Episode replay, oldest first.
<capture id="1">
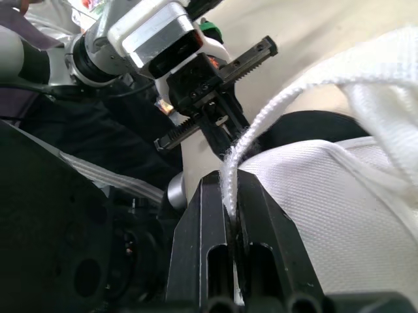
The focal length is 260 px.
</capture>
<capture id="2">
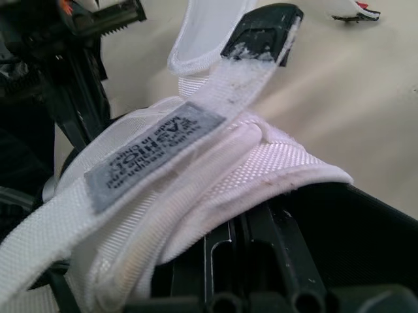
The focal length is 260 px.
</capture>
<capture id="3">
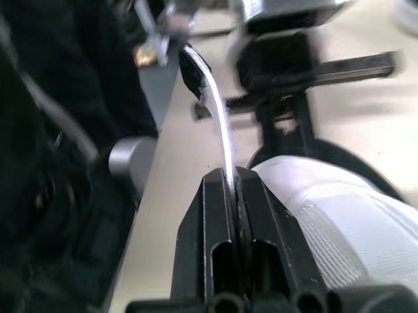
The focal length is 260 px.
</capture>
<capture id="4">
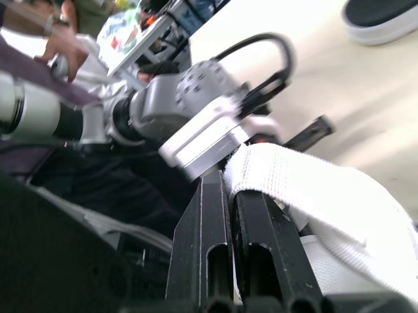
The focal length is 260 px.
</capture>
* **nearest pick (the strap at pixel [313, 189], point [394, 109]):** the strap at pixel [313, 189]
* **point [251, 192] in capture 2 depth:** 2.4 in
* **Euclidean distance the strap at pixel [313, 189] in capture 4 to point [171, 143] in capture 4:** 3.2 in
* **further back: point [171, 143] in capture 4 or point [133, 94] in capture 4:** point [133, 94] in capture 4
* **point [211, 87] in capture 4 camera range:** 8.7 in
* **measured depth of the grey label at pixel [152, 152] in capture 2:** 2.5 in
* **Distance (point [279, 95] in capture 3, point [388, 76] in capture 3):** 2.6 in
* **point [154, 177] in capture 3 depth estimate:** 10.4 in
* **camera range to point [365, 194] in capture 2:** 2.9 in
